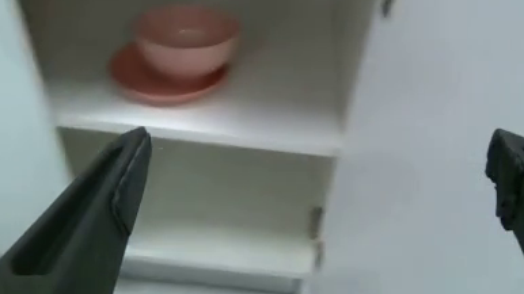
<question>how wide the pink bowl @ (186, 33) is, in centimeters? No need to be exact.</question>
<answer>13</answer>
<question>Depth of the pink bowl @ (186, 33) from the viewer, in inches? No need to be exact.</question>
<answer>25</answer>
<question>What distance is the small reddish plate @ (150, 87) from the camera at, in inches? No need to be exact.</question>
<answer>23</answer>
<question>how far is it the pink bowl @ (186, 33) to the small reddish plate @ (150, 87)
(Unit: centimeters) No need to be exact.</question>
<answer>11</answer>
